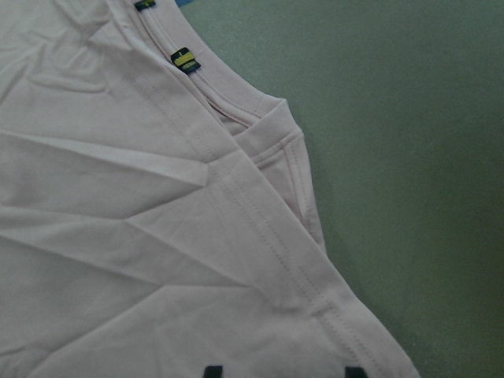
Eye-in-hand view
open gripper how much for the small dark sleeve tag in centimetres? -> Maybe 1.2 centimeters.
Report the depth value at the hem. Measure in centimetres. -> Somewhere near 18.2 centimeters.
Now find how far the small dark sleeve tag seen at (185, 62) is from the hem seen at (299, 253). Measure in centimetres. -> Just about 13.0 centimeters.
